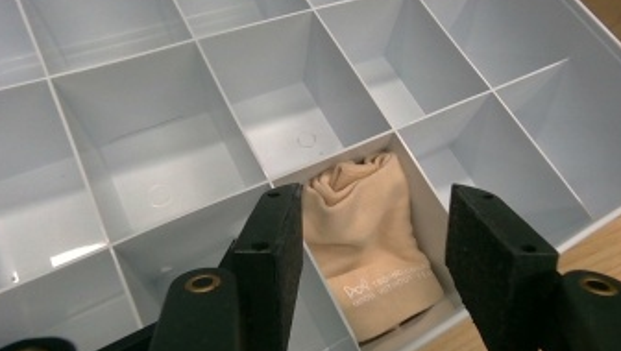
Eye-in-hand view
1. what is distance of point (x=326, y=95) to the camera
23.0 centimetres
2. Depth to the tan cloth pouch at (x=370, y=241), please.
17.6 centimetres
3. Next, the distance between point (x=174, y=2) and the tan cloth pouch at (x=370, y=241).
14.5 centimetres
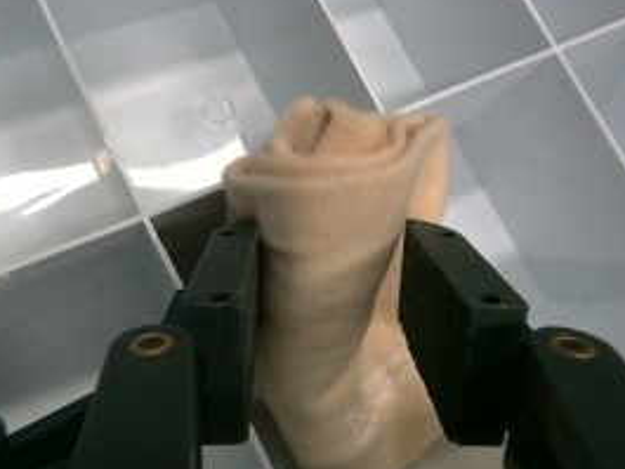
4. what is distance of point (x=60, y=111) to the camera
15.4 centimetres
5. Depth to the rolled beige sock at (x=338, y=243), please.
8.9 centimetres
6. Next, the distance between the rolled beige sock at (x=338, y=243) and point (x=484, y=24).
11.2 centimetres
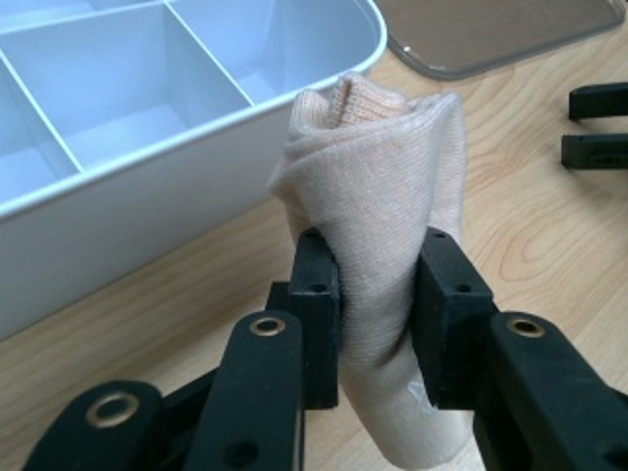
7. what is distance of the rolled cream-coloured sock at (x=381, y=224) to the camera
8.5 centimetres
8. Depth to the white compartment box at (x=93, y=118), please.
19.1 centimetres
9. Next, the distance between the rolled cream-coloured sock at (x=381, y=224) and the white compartment box at (x=93, y=118).
16.2 centimetres
